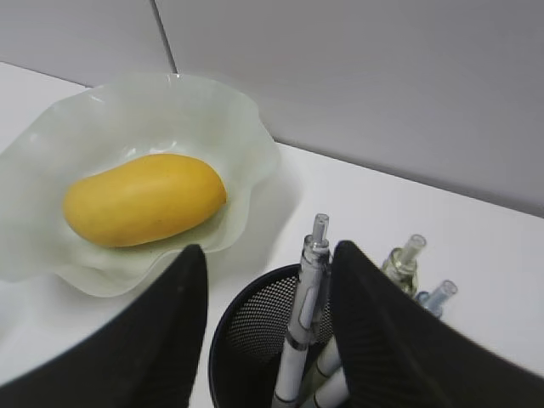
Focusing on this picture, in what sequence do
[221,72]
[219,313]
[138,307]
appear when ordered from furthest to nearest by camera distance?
1. [221,72]
2. [219,313]
3. [138,307]

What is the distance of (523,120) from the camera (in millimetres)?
264

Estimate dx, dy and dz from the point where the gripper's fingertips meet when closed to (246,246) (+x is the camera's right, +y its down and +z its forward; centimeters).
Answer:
(-2.0, 1.9, 19.2)

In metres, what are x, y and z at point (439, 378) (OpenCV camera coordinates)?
(0.024, 0.028, 0.061)

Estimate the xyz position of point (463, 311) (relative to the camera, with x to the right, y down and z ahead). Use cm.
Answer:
(12.0, 7.8, 26.5)

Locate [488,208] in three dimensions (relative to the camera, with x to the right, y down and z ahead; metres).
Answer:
(0.159, 0.015, 0.312)

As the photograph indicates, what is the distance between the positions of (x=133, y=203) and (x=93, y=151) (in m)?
0.119

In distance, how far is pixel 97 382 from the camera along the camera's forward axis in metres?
0.061

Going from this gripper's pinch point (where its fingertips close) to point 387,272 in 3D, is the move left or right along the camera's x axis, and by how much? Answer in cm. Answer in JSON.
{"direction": "right", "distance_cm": 4.3}

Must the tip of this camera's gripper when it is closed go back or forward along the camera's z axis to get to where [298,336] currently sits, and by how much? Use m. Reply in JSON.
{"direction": "forward", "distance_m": 0.061}

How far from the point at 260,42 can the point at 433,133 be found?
0.482ft

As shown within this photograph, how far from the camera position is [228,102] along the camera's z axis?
36.8 centimetres

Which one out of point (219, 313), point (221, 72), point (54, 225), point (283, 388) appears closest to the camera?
point (283, 388)

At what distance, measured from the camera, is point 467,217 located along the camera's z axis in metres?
0.310

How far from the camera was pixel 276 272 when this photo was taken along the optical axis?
183 mm

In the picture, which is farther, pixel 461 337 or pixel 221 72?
pixel 221 72

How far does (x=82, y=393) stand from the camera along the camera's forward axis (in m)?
0.058

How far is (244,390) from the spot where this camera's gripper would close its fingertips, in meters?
0.110

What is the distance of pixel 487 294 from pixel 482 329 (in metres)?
0.025

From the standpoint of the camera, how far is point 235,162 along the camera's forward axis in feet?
1.166

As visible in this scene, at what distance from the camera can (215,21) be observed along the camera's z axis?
328mm

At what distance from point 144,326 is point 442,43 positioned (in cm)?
24.1

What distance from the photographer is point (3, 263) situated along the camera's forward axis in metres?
0.277

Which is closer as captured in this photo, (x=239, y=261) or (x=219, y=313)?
(x=219, y=313)

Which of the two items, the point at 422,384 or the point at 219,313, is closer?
the point at 422,384

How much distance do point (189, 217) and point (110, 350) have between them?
22.9 cm

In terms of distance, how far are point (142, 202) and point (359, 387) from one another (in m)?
0.226
